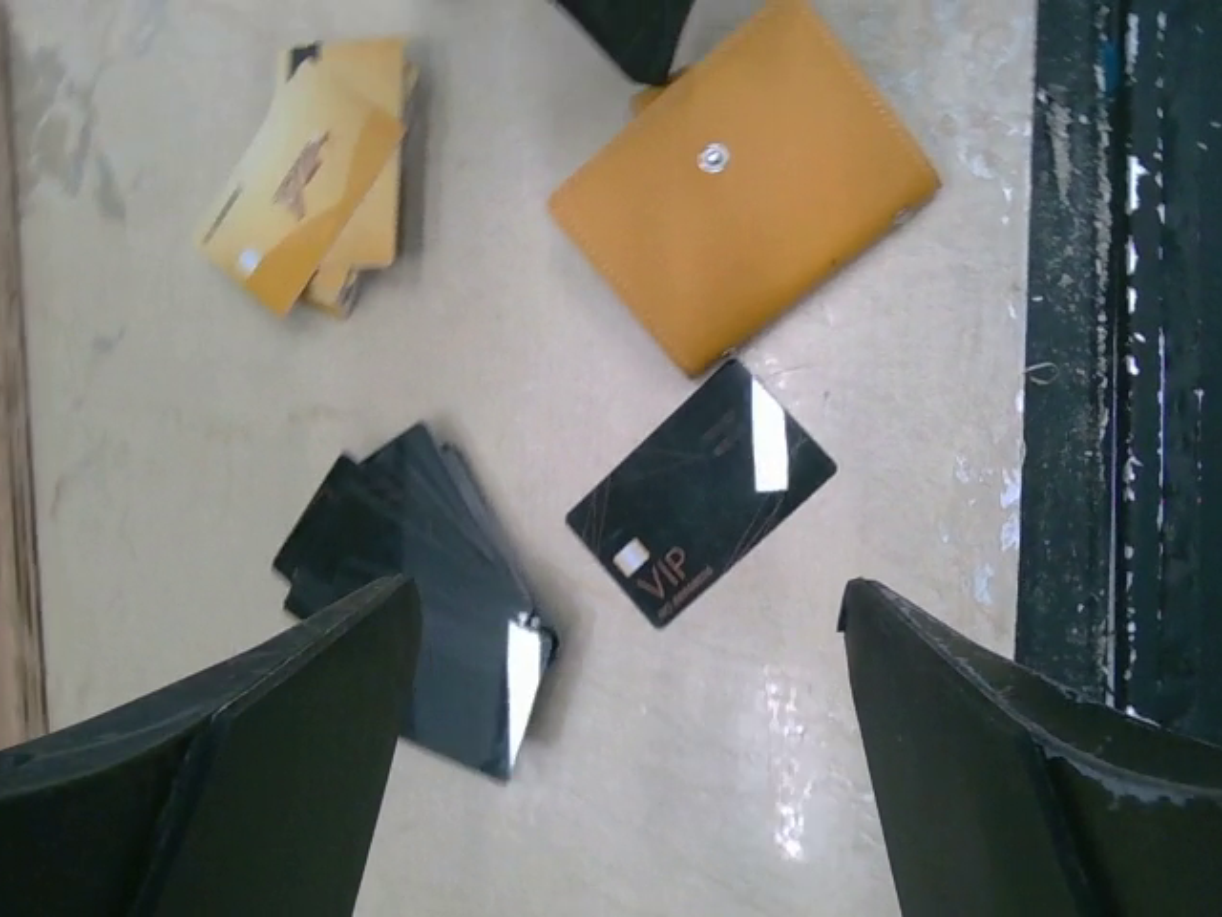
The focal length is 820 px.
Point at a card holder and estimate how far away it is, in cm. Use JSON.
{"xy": [762, 170], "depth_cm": 26.1}
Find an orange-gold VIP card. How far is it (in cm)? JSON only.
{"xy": [323, 148], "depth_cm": 30.2}
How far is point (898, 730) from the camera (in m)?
0.115
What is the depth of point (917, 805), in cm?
10.6
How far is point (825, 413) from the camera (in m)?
0.280
